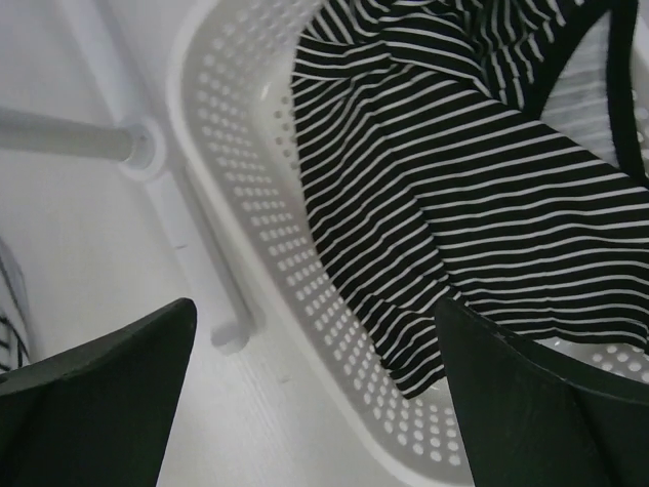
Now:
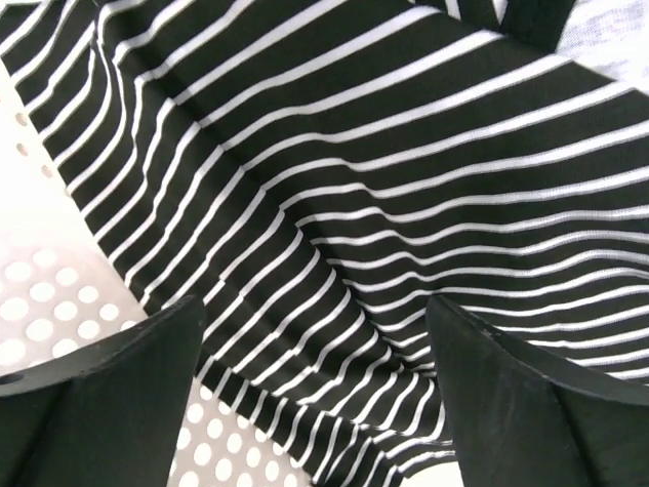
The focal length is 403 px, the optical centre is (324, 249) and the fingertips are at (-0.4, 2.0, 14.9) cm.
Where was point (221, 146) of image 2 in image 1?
[397, 161]
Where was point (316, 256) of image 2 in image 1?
[424, 225]
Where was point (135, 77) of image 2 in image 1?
[366, 112]
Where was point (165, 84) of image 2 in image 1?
[376, 120]
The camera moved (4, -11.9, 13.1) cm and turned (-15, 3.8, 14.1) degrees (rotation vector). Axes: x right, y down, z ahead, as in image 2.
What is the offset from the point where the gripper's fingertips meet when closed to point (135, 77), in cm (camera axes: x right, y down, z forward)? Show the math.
Same point in image 1: (366, 112)
Lens distortion: small
With the camera's turn undone = (366, 112) rotated by (15, -3.8, -14.1) degrees = (290, -23)
Shift in x = 290 − 135 = 155 px
Pixels from centre = 290 − 324 = -34 px
Depth = (focal length × move right − pixels from centre × move ahead) / shift = (403 × 4 − (-34) × 13.1) / 155 = (1612 − (-445.4)) / 155 = 2057.4 / 155 = 13.3 cm
Right of the camera = (x − centre x) × depth / focal length = (135 − 324) × 13.3 / 403 = -6.2 cm
Down from the camera = (y − centre y) × depth / focal length = (77 − 249) × 13.3 / 403 = -5.7 cm
Offset = (right, down, depth) − fingertips = (-6.2, -5.7, 13.3) − (-0.4, 2.0, 14.9) = (-5.8, -7.7, -1.6) cm
Would the fingertips close on that exact spot? no
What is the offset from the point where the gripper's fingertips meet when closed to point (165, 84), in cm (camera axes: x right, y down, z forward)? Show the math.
Same point in image 1: (376, 120)
Lens distortion: small
With the camera's turn undone = (376, 120) rotated by (15, -3.8, -14.1) degrees = (303, -15)
Shift in x = 303 − 165 = 138 px
Pixels from centre = 303 − 324 = -21 px
Depth = (focal length × move right − pixels from centre × move ahead) / shift = (403 × 4 − (-21) × 13.1) / 138 = (1612 − (-275.1)) / 138 = 1887.1 / 138 = 13.7 cm
Right of the camera = (x − centre x) × depth / focal length = (165 − 324) × 13.7 / 403 = -5.4 cm
Down from the camera = (y − centre y) × depth / focal length = (84 − 249) × 13.7 / 403 = -5.6 cm
Offset = (right, down, depth) − fingertips = (-5.4, -5.6, 13.7) − (-0.4, 2.0, 14.9) = (-5.0, -7.6, -1.2) cm
Would the fingertips close on that exact spot? no
